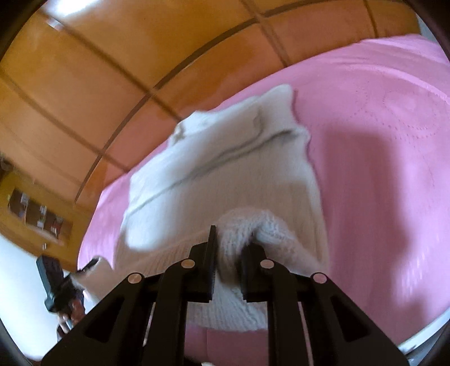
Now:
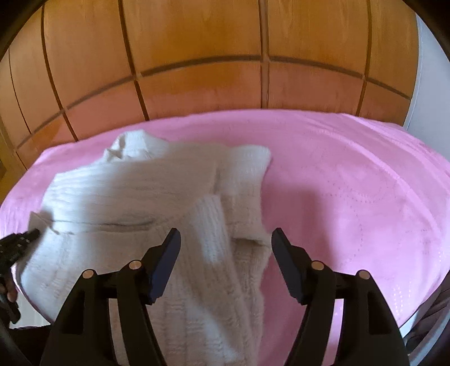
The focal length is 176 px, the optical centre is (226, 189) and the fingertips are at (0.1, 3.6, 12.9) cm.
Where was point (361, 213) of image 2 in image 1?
[426, 151]
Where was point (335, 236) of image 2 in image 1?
[407, 189]
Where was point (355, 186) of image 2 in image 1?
[410, 120]
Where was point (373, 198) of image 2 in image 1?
[432, 129]
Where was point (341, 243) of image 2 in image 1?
[414, 197]
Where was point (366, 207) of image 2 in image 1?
[429, 142]
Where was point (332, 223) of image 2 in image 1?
[400, 174]
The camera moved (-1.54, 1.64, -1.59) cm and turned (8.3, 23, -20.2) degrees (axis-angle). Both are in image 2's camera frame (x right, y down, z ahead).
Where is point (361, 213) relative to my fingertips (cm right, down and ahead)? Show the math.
In image 1: (426, 151)
Lens distortion: too large to triangulate
Depth: about 18.8 cm
Right of the camera: about 18.7 cm
Down from the camera: about 3.3 cm
Offset = (right, down, depth) - fingertips = (18.7, 3.3, 18.8) - (0.1, 3.6, 12.9) = (18.6, -0.3, 5.9) cm
Between the fingers? no
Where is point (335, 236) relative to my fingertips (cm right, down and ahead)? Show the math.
In image 1: (407, 189)
Lens distortion: too large to triangulate
Depth: about 17.2 cm
Right of the camera: about 12.8 cm
Down from the camera: about 5.5 cm
Offset = (right, down, depth) - fingertips = (12.8, 5.5, 17.2) - (0.1, 3.6, 12.9) = (12.7, 1.9, 4.3) cm
Between the fingers? no
